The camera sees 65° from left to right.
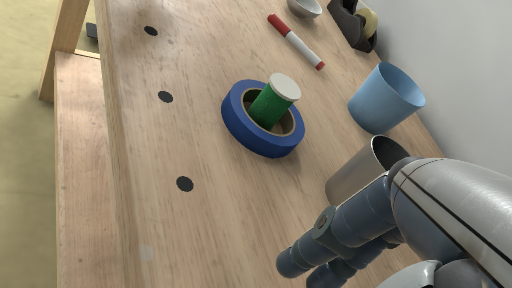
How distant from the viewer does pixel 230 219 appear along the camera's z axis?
1.328 feet

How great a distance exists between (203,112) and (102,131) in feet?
2.643

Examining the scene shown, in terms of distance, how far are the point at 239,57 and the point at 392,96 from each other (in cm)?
24.2

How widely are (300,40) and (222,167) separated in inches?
14.30

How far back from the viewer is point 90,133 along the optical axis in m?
1.163

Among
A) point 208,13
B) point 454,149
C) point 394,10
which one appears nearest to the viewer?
point 208,13

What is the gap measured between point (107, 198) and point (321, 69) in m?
0.673

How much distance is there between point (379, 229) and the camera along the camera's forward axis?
13.9 centimetres

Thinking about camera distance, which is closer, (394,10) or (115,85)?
(115,85)

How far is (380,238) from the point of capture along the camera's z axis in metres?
0.172

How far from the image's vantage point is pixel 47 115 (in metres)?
1.419

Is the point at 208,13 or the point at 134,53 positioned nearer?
the point at 134,53

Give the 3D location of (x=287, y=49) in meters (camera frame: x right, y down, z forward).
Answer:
(0.056, -0.167, 0.706)

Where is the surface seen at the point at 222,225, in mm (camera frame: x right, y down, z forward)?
(-33, 80, 395)

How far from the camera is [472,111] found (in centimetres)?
74.0

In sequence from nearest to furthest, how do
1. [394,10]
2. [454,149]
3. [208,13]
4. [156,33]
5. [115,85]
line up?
1. [115,85]
2. [156,33]
3. [208,13]
4. [454,149]
5. [394,10]

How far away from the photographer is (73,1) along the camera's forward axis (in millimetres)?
1179

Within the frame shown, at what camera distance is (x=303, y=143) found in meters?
0.554

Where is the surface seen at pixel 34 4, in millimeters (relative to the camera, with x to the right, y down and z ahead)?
(-955, -602, 1729)

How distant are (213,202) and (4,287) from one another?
92.5cm

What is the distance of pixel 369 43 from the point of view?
2.889 ft

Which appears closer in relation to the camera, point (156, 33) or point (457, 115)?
point (156, 33)

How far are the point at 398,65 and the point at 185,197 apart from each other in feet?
2.168
